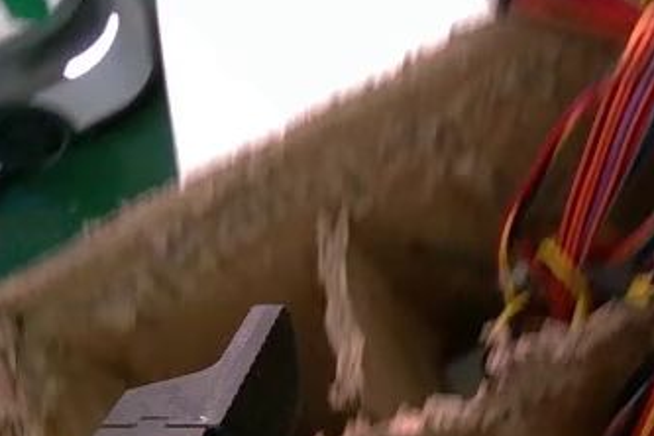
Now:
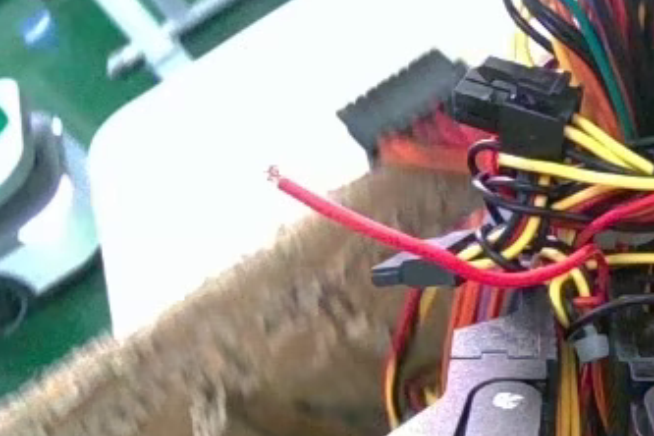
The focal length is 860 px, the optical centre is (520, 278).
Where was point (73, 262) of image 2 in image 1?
[113, 102]
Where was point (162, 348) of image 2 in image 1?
[291, 164]
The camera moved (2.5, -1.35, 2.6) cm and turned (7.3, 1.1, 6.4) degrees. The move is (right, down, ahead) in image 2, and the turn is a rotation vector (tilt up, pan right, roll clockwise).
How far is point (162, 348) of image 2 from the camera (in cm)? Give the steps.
In image 1: (291, 164)
Lens distortion: small
With the camera's turn undone = (291, 164) rotated by (-7.3, -1.1, -6.4) degrees = (270, 301)
Disparity in x = 270 - 162 = 108 px
Pixels from centre = 270 - 520 = -250 px
Depth = (focal length * move right - pixels from centre * move ahead) / disparity = (860 * 2.5 - (-250) * 2.6) / 108 = (2150 - (-650)) / 108 = 2800 / 108 = 25.9 cm
